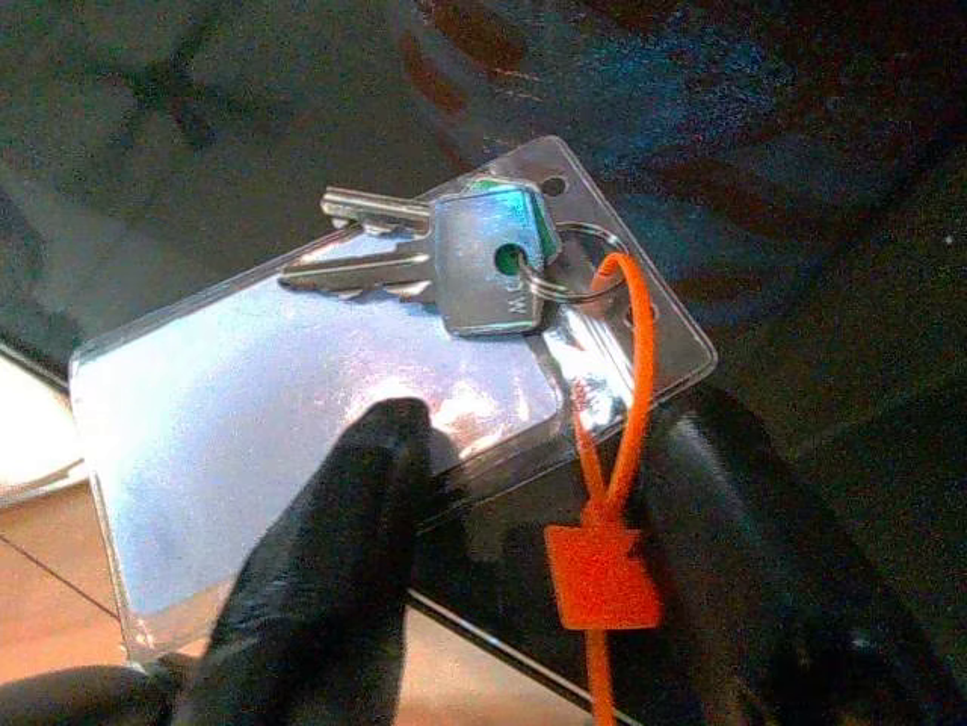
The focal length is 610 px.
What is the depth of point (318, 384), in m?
0.12
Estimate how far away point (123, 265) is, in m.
0.14
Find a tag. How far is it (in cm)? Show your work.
Pixel: (606, 590)
Opposite edges: (600, 527), (604, 629)
Span in pixels = √((604 − 600)² + (629 − 527)²) = 102 px
Actual span ≈ 1.4 cm
Distance = focal length × actual span ÷ span in pixels = 610 × 1.4 ÷ 102 = 8.4 cm
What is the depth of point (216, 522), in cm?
10.8
